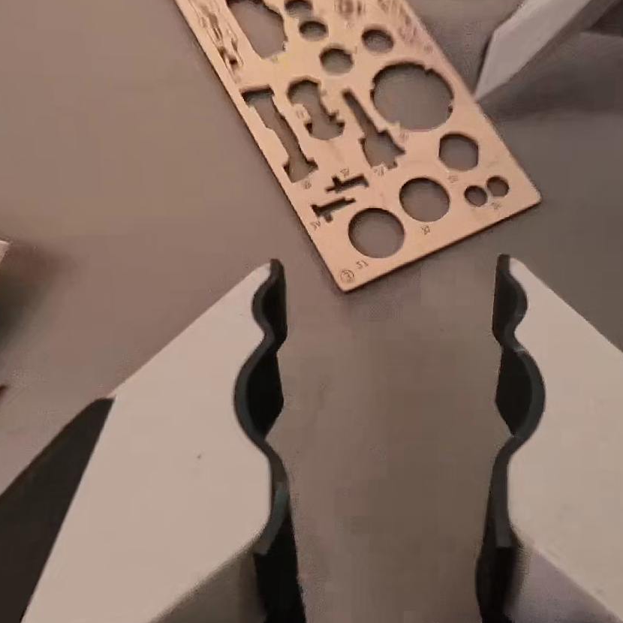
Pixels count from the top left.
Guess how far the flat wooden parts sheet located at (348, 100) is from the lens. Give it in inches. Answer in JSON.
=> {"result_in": 9.9}
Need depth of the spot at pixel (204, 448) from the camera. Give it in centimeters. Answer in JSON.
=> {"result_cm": 8.5}
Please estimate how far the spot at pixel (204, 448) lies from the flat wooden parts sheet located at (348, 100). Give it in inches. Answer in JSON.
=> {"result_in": 7.9}
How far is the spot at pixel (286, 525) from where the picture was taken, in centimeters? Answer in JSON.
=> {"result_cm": 7.6}
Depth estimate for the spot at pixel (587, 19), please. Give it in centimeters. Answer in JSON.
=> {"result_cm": 19.5}
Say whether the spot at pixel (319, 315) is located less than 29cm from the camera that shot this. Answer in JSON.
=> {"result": true}
